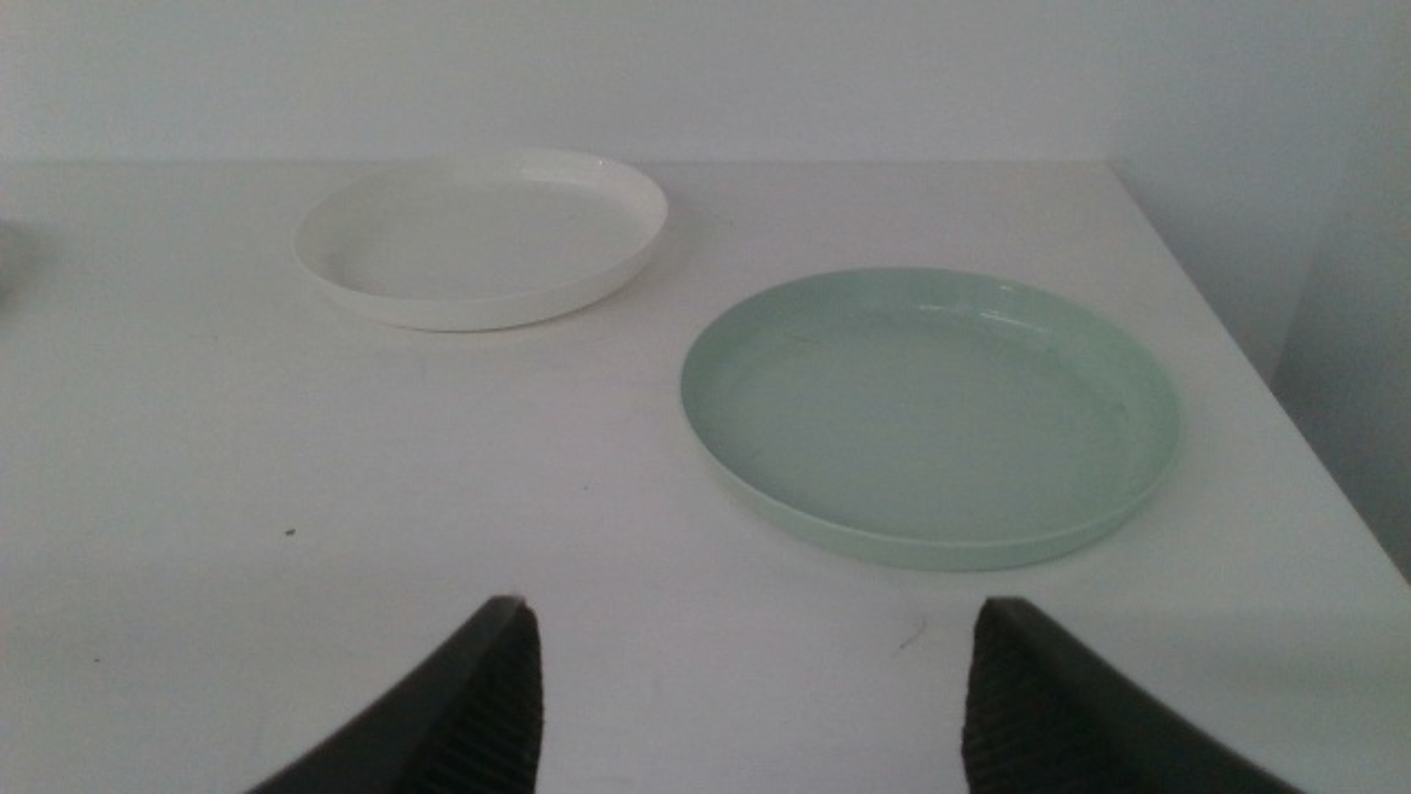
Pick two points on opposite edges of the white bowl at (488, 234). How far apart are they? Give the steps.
True size ≈ 18.2 cm
Edge pixels: (299, 259), (661, 226)
Apparent size = √((661 − 299)² + (259 − 226)²) = 364 px
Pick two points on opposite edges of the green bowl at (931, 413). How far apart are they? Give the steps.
True size ≈ 18.4 cm
Edge pixels: (688, 420), (1180, 420)
Apparent size = 1180 − 688 = 492 px
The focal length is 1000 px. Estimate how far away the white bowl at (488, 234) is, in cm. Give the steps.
Depth = focal length × true size ÷ apparent size = 1000 × 18.2 ÷ 364 = 50.0 cm
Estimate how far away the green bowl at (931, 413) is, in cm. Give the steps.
Depth = focal length × true size ÷ apparent size = 1000 × 18.4 ÷ 492 = 37.4 cm
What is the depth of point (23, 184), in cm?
60.2
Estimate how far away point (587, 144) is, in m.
0.625
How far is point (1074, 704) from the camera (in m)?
0.089
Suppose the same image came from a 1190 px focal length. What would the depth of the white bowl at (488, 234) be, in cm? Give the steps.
Depth = focal length × true size ÷ apparent size = 1190 × 18.2 ÷ 364 = 59.5 cm
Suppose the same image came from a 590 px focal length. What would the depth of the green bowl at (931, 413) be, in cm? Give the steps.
Depth = focal length × true size ÷ apparent size = 590 × 18.4 ÷ 492 = 22.1 cm
